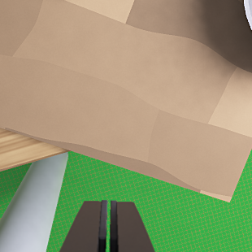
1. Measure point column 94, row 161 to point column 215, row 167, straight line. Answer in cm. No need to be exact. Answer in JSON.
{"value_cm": 94}
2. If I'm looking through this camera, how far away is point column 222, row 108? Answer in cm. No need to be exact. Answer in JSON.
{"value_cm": 29}
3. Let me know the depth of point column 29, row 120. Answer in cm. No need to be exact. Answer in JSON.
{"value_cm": 28}
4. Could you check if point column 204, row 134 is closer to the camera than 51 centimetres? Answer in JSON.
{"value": true}
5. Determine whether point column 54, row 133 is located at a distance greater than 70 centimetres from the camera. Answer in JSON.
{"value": false}
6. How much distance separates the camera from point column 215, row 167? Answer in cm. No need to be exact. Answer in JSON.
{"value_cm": 30}
